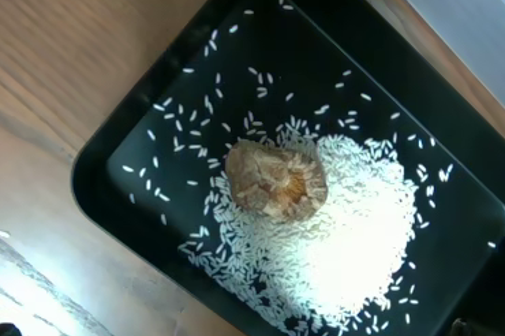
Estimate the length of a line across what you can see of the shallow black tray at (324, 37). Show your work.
Actual span ≈ 19.4 cm
Opposite edges: (233, 322), (437, 74)
Span in the image = √((437 − 233)² + (322 − 74)²) = 321 px
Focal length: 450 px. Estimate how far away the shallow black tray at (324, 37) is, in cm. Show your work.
Distance = focal length × actual span ÷ span in the image = 450 × 19.4 ÷ 321 = 27.2 cm
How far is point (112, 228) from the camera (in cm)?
24.0
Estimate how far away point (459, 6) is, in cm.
27.2
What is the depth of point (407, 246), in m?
0.30
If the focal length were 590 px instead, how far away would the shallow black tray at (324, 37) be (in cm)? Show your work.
Distance = focal length × actual span ÷ span in the image = 590 × 19.4 ÷ 321 = 35.7 cm
